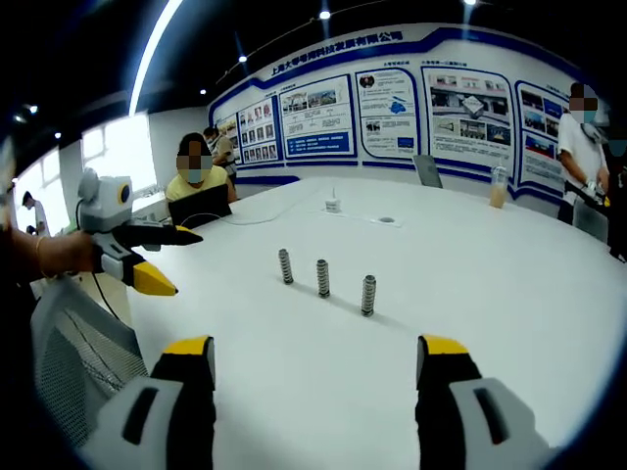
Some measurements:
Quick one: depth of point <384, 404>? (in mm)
139mm
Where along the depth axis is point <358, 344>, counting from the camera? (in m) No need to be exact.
0.21m
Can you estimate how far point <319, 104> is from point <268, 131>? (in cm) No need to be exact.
108cm
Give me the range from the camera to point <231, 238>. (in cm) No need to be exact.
52cm
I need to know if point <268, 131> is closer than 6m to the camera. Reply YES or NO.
YES
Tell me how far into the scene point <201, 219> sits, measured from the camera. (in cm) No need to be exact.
66cm
